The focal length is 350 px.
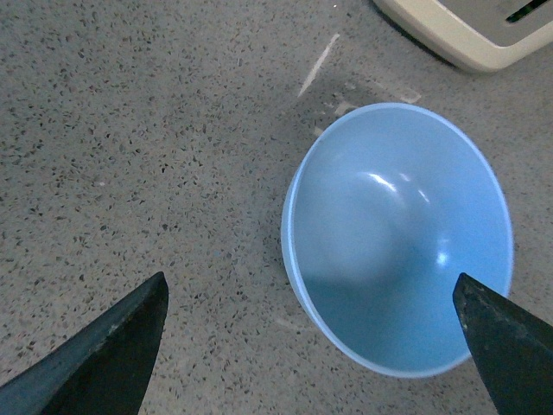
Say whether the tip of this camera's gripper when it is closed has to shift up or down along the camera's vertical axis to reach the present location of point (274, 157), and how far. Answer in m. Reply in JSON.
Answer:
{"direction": "up", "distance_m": 0.055}

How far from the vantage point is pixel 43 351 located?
0.15 metres

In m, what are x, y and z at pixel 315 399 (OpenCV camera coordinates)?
(0.023, 0.106, 0.195)

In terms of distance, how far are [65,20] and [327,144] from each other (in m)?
0.15

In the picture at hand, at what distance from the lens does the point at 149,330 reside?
87 millimetres

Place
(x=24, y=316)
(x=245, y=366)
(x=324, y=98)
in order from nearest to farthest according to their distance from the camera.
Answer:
(x=24, y=316), (x=245, y=366), (x=324, y=98)

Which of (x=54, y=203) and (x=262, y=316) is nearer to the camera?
(x=54, y=203)

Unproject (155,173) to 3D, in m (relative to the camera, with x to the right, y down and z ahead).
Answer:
(-0.065, -0.021, 0.184)

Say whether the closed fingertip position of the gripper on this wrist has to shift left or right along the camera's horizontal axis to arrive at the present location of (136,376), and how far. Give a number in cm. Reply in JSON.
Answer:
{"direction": "left", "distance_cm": 4.2}

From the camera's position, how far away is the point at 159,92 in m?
0.19

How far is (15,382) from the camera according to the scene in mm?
61

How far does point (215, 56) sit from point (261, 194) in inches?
3.51

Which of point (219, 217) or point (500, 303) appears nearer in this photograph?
point (500, 303)

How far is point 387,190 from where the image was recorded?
0.733 ft

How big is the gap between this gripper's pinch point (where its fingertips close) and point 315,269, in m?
0.10

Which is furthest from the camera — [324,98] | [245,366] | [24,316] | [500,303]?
[324,98]

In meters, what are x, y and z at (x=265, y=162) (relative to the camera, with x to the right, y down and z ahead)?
(-0.006, -0.030, 0.208)

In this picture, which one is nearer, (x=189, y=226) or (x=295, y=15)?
(x=189, y=226)

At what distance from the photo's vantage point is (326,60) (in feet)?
0.78

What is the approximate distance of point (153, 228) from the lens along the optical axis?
0.18 m

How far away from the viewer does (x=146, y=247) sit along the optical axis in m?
0.18

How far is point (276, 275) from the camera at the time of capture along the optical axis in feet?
0.65

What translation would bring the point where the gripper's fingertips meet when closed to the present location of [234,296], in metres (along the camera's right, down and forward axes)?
(-0.031, 0.024, 0.086)

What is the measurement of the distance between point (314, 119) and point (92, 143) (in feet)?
0.43

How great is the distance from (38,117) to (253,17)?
0.463 ft

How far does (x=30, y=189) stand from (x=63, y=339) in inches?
2.83
